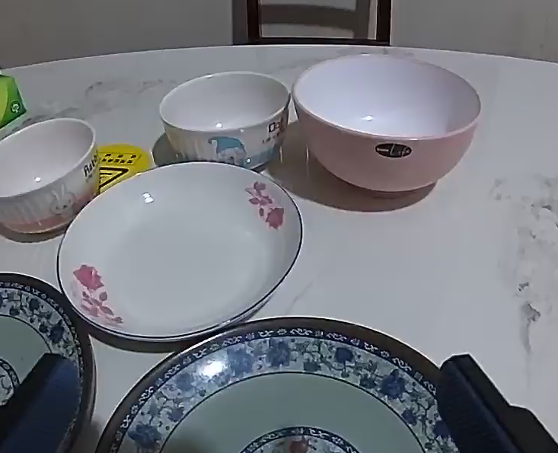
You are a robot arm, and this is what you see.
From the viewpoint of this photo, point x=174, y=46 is 121.3 centimetres away.
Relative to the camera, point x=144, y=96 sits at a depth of 55.3 centimetres.
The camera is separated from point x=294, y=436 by 22.9 centimetres.
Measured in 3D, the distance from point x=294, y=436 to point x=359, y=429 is 3.5 centimetres.
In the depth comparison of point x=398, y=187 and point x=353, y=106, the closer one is point x=398, y=187.
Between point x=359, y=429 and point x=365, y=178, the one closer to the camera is point x=359, y=429.
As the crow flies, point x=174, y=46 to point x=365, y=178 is 105.2 centimetres.
